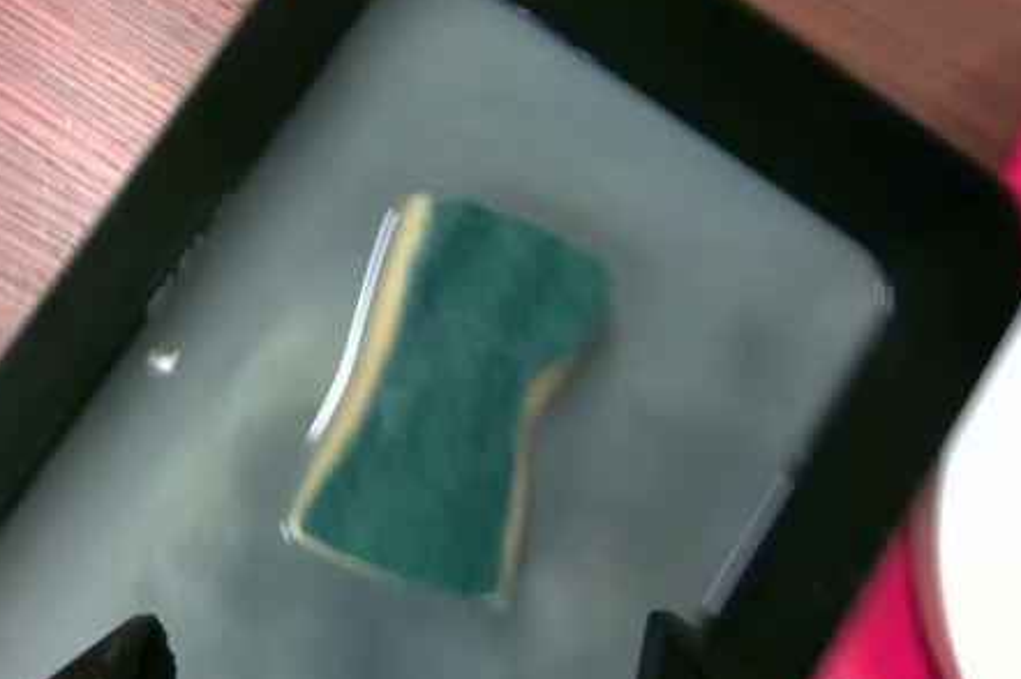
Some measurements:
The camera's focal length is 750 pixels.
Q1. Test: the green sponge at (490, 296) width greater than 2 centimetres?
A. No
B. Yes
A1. B

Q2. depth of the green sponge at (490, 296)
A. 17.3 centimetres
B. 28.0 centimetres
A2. A

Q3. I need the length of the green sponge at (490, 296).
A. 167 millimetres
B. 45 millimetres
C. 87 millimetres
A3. C

